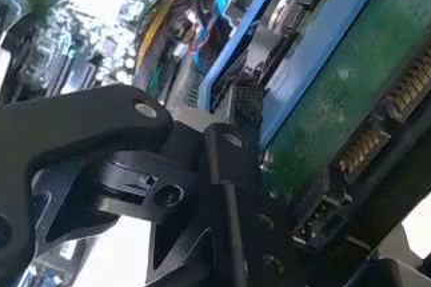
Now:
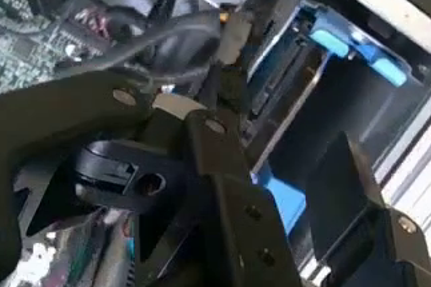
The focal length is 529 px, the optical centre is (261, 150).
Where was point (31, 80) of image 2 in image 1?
out of view
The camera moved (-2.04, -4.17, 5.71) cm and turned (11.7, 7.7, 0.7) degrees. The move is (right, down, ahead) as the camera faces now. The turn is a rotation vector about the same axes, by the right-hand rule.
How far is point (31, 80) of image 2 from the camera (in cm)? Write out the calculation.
Same point in image 1: out of view, so can't triangulate
Estimated depth ≈ 34.3 cm
